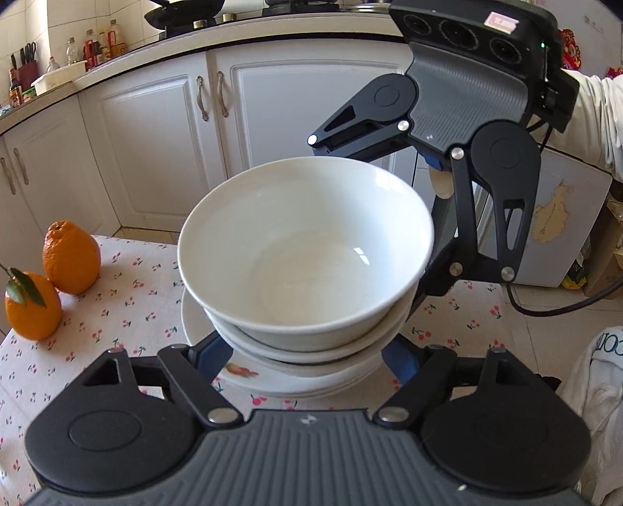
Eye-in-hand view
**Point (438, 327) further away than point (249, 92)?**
No

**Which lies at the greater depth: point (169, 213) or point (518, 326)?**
point (169, 213)

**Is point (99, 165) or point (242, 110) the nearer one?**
point (242, 110)

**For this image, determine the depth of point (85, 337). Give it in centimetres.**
23.7

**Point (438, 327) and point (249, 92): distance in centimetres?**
75.4

